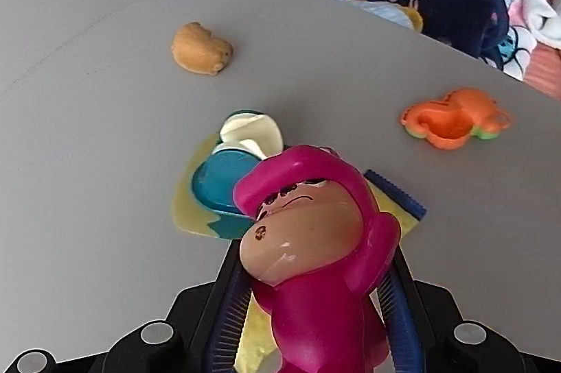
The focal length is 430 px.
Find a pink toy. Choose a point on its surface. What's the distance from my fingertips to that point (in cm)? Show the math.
Where the fingertips would meet: at (316, 270), depth ~ 13.1 cm
Pink toy: at (316, 253), depth ~ 9.4 cm
Forward = object depth - fingertip depth = 9.4 - 13.1 = -3.7 cm
Right of the fingertips ~ 0.0 cm
Down from the fingertips ~ -1.4 cm
Straight-line distance = sqrt(forward**2 + right**2 + down**2) = sqrt((-3.7)**2 + 0.0**2 + (-1.4)**2) = 4.0 cm
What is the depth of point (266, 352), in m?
0.185
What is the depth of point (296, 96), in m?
0.312
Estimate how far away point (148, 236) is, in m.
0.225
